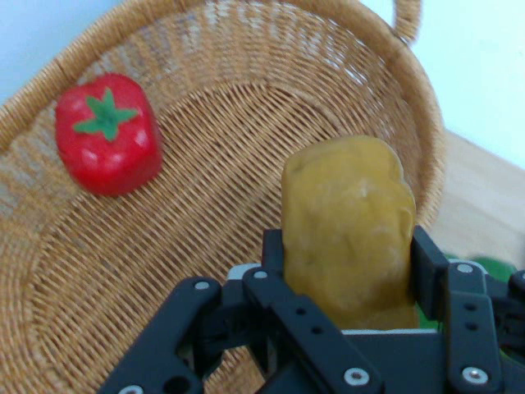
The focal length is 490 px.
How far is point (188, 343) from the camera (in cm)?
11.9
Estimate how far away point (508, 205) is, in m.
0.355
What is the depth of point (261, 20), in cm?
42.2
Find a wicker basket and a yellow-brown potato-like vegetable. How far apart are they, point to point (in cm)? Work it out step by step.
Wicker basket: at (206, 213), depth ≈ 36.8 cm
Yellow-brown potato-like vegetable: at (349, 226), depth ≈ 16.1 cm
Offset across the image ≈ 7.0 cm
Depth offset = 36.8 − 16.1 = 20.7 cm
Distance = √(offset across the image² + depth offset²) = √(7.0² + 20.7²) = 21.9 cm
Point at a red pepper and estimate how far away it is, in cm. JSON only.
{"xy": [107, 135], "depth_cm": 34.0}
